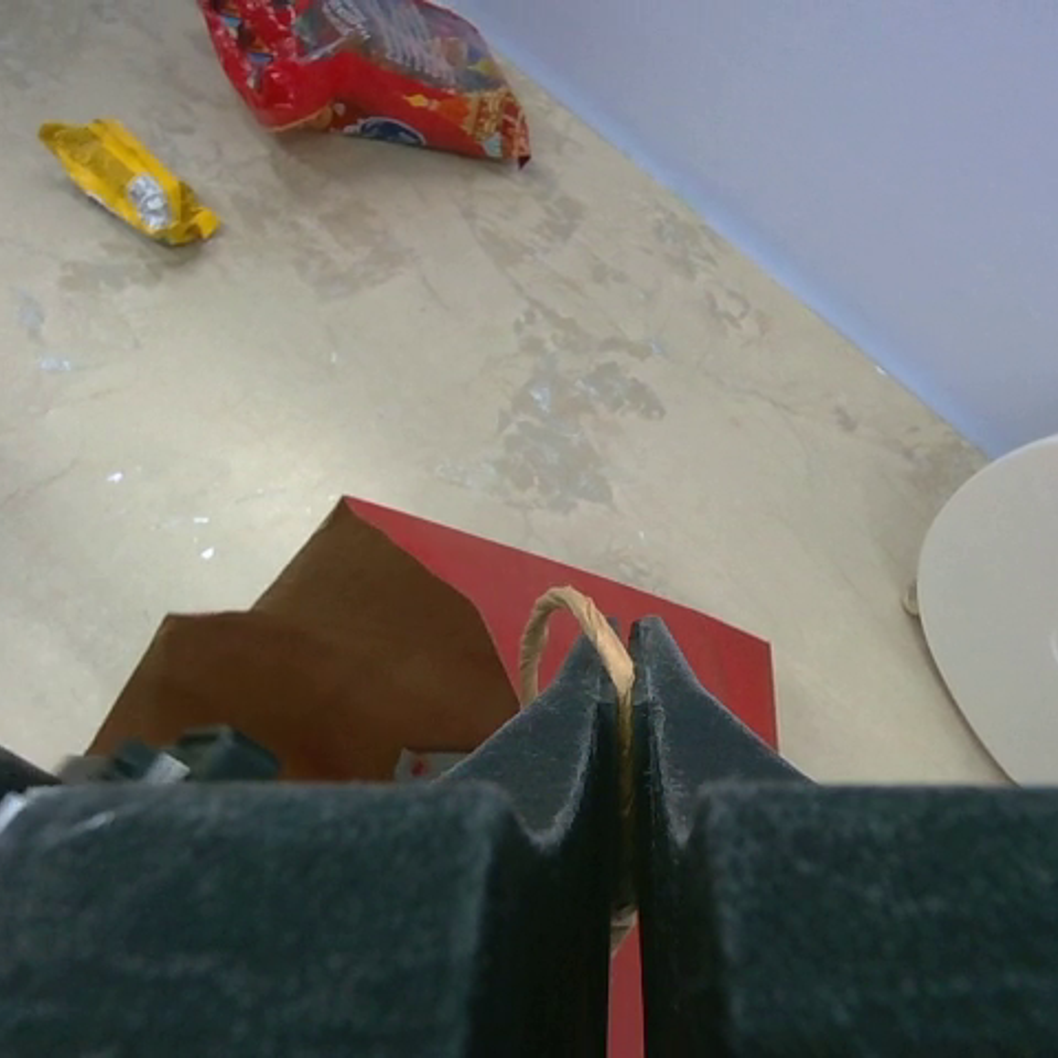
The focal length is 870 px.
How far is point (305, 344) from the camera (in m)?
0.565
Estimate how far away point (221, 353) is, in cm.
54.6
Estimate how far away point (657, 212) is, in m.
0.710
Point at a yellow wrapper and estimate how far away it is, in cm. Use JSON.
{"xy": [115, 170], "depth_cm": 55.0}
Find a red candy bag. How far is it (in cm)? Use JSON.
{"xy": [393, 71], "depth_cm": 58.5}
